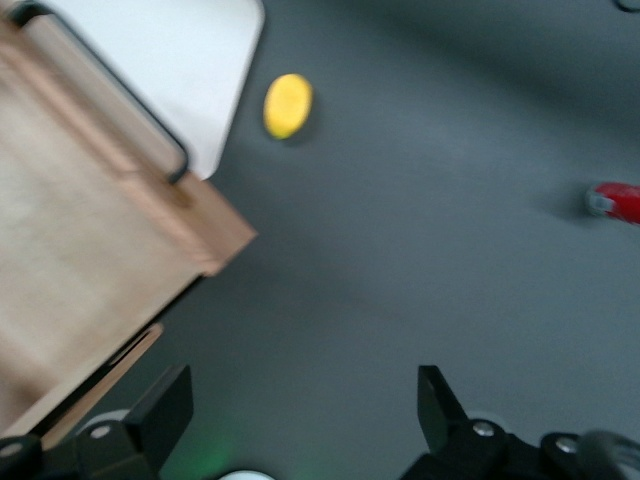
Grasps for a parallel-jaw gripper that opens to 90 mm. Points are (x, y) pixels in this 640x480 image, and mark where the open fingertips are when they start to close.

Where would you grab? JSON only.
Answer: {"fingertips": [[262, 104], [315, 113]]}

